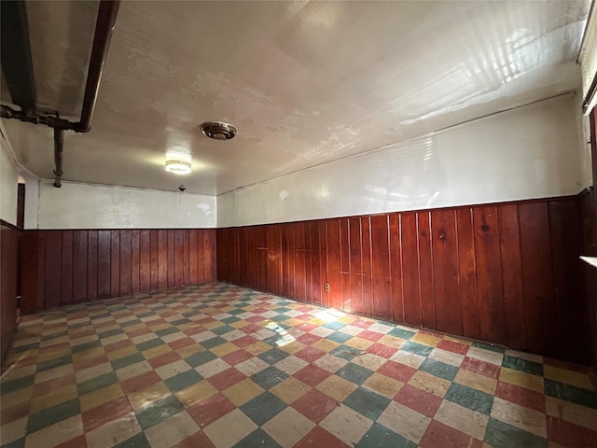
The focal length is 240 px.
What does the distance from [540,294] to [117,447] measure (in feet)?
12.5

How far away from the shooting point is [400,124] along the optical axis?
2.87m

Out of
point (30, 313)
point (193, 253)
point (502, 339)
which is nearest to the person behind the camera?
point (502, 339)

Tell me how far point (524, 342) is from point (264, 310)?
3474 mm

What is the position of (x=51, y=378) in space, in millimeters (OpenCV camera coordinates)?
(-2368, 1482, 2314)

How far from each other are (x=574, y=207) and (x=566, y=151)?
557 mm

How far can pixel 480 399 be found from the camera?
1.88 metres

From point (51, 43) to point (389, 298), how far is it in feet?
13.6

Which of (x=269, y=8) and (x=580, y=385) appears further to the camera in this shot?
(x=580, y=385)

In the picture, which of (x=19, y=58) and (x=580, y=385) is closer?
(x=19, y=58)

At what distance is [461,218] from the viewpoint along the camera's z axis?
9.65ft

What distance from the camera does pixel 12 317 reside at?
11.0ft

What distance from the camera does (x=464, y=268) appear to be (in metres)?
2.92

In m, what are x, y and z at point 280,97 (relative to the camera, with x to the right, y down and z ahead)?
(-0.17, -1.17, 2.23)

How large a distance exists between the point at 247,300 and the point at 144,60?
4.32m

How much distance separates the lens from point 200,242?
708 cm

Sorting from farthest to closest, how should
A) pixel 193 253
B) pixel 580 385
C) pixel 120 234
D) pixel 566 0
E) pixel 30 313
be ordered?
pixel 193 253
pixel 120 234
pixel 30 313
pixel 580 385
pixel 566 0

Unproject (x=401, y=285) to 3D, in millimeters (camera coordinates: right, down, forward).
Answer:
(1456, 863, 3406)

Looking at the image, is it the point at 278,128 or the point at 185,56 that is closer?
the point at 185,56

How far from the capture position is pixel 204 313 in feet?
13.8

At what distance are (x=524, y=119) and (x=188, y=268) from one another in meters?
7.30

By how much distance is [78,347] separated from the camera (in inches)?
117

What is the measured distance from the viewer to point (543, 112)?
2475mm
